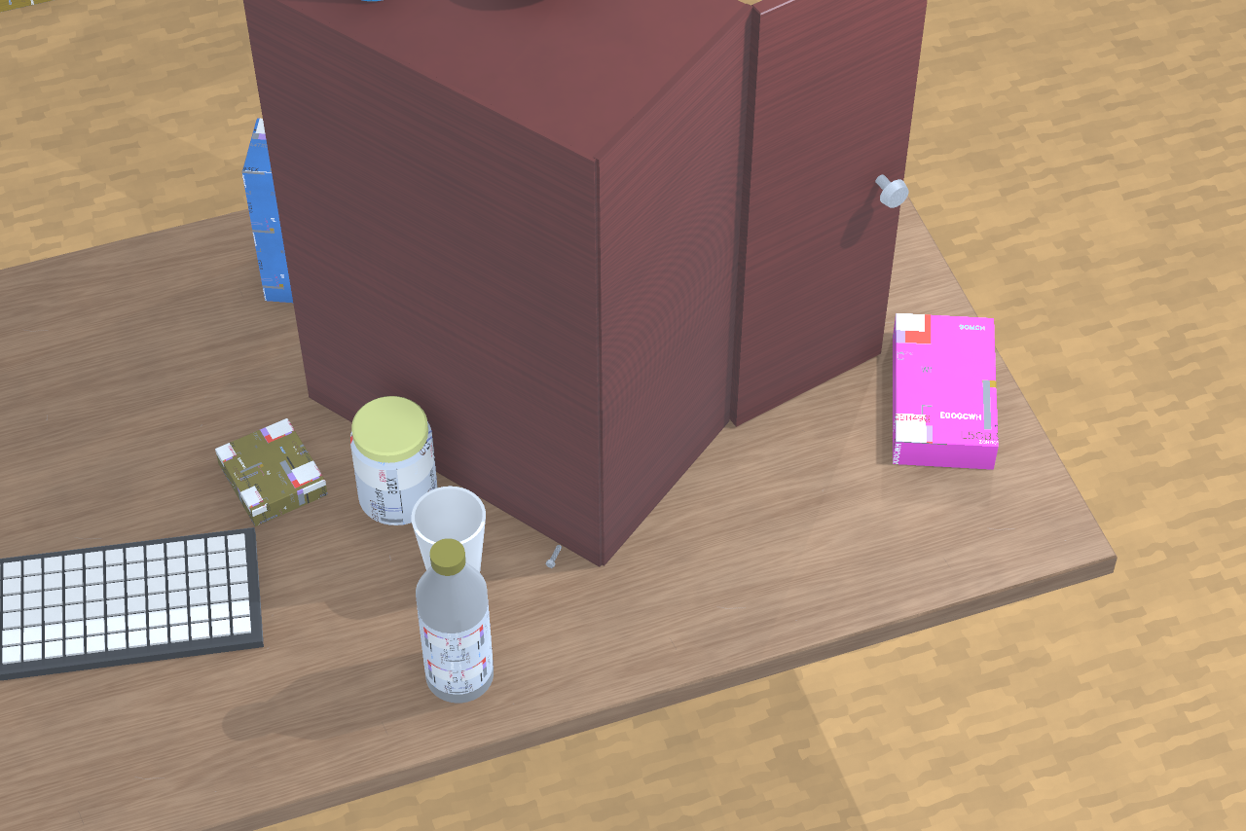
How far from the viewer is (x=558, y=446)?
7.049ft

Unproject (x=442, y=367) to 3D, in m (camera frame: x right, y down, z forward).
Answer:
(-0.165, -0.044, 2.179)

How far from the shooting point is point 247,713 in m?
2.155

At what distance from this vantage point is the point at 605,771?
2875 mm

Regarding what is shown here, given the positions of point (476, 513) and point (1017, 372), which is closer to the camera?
point (476, 513)

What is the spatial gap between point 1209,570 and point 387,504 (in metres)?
1.267

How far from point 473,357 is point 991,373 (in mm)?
542

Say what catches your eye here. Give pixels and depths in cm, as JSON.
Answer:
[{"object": "cup", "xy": [450, 522], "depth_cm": 222.4}]

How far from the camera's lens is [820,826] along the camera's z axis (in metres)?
2.828

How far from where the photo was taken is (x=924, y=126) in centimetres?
355.4

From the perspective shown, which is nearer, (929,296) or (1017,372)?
(929,296)

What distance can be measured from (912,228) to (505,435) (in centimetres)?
57.2

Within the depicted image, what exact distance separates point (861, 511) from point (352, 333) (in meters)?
0.515

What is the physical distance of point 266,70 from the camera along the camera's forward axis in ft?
6.633

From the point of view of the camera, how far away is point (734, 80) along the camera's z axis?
6.481 feet

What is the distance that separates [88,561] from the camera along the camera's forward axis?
2.237 metres

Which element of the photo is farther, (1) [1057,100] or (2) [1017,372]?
(1) [1057,100]

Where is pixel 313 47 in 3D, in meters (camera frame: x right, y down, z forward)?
(-0.253, -0.302, 1.954)
